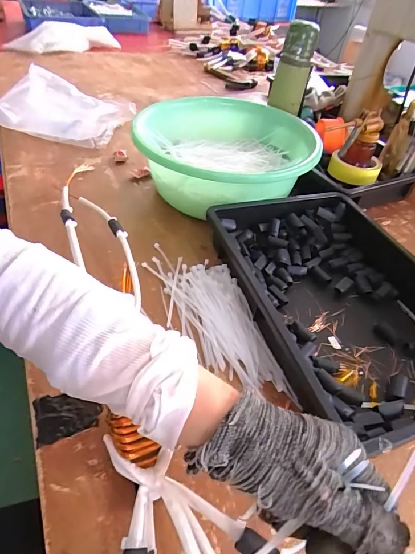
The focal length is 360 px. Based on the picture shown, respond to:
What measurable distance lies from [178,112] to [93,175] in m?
0.20

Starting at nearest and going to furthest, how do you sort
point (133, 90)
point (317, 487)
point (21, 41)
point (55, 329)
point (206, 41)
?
point (317, 487) < point (55, 329) < point (133, 90) < point (21, 41) < point (206, 41)

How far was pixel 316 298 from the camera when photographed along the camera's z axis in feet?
1.60

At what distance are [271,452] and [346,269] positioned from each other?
38.7cm

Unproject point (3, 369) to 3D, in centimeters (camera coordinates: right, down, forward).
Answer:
(-64.3, 29.0, 113.0)

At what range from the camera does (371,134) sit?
0.64 metres

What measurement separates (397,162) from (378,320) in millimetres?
374

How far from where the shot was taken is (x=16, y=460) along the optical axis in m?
1.01

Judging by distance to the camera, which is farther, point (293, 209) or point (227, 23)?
point (227, 23)

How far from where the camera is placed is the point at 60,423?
1.100ft

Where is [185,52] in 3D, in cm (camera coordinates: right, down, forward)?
(-8.2, -84.1, 132.0)

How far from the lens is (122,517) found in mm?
291

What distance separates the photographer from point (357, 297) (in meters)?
0.49

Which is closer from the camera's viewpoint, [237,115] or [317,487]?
[317,487]

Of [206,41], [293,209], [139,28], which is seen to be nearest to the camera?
[293,209]

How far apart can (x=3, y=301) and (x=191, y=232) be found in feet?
1.18

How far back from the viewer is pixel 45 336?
22.8 centimetres

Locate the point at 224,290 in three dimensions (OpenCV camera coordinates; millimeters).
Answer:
(22, 17, 461)

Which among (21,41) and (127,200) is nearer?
(127,200)

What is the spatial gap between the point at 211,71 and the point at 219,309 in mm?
1033

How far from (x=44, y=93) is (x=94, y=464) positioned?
0.73m

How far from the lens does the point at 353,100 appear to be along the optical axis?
89.1 cm

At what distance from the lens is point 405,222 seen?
0.66 m
